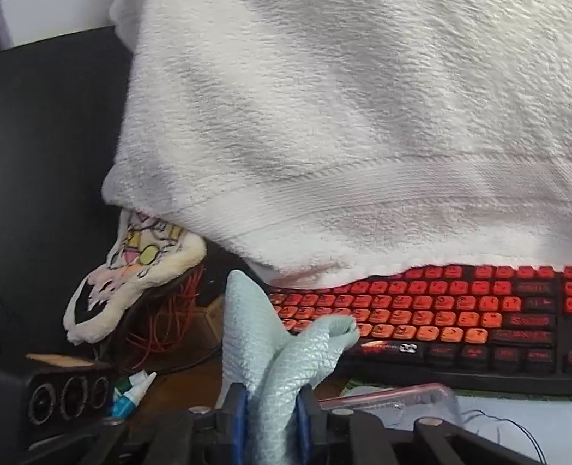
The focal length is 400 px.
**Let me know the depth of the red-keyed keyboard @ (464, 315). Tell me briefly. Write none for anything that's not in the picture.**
Measured from the camera, the red-keyed keyboard @ (464, 315) is 28.0 cm away.

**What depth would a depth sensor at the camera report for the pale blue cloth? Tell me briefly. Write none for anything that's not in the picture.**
In camera coordinates, the pale blue cloth has a depth of 12.6 cm.

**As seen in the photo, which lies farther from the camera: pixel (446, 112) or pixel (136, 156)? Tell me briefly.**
Ranking pixel (446, 112) and pixel (136, 156) by depth, the farther comes out as pixel (136, 156).

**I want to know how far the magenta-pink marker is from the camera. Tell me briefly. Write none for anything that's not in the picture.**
none

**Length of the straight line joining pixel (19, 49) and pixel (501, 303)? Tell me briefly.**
From pixel (19, 49) to pixel (501, 303) it is 54.6 cm.

